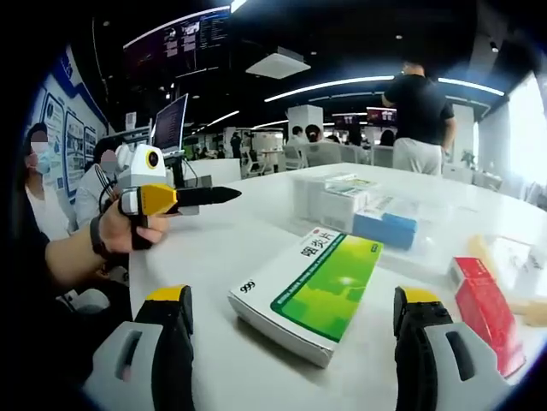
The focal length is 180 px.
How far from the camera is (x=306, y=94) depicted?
4.21m

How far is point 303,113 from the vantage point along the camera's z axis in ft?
14.84

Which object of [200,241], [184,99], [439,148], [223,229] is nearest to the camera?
[200,241]

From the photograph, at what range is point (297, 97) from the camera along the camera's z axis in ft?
14.28

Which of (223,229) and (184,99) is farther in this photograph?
(184,99)

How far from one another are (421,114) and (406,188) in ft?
3.03

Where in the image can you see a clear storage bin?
[342, 201]

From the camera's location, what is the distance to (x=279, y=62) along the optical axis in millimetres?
2506

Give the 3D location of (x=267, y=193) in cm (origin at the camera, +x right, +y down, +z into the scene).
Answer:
(-6.5, -3.9, 45.7)

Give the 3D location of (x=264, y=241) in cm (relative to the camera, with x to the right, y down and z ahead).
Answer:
(-3.7, 4.2, 23.0)

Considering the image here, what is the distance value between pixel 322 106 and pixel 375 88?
5.251 feet

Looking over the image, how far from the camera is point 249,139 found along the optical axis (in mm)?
4611

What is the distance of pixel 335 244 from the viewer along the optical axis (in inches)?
6.47

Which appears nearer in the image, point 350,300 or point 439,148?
point 350,300

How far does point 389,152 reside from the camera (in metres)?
1.92

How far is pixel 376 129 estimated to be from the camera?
2920 mm

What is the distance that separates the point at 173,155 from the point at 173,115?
0.728ft

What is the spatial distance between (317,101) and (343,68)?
1637 mm
